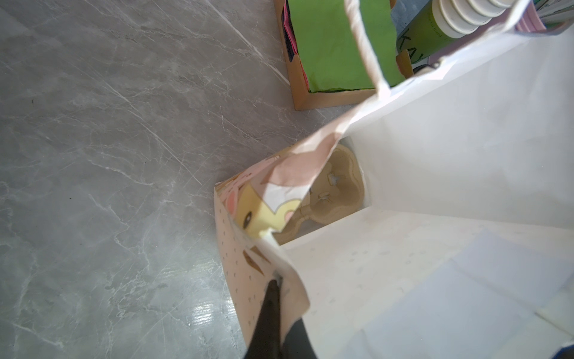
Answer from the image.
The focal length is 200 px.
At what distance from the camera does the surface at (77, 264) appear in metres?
0.256
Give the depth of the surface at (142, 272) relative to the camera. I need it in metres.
0.273
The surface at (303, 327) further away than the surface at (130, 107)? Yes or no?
no
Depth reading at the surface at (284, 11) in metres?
0.321
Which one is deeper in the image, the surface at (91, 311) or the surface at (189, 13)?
surface at (189, 13)
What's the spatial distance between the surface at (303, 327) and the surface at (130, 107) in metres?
0.344
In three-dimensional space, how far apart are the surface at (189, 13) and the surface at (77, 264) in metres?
0.374
